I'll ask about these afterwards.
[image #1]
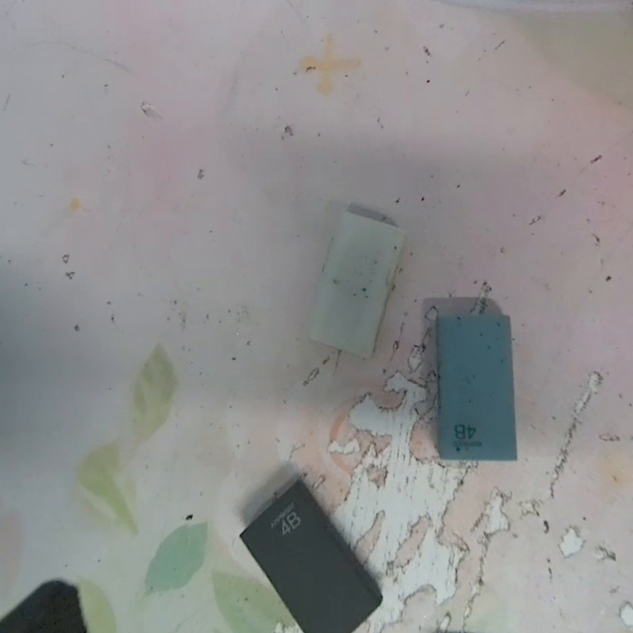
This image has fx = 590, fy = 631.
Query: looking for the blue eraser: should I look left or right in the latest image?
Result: right
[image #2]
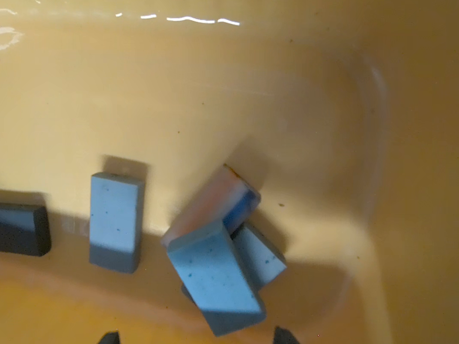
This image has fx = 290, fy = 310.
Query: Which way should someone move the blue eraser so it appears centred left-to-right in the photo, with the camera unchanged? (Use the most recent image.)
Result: right
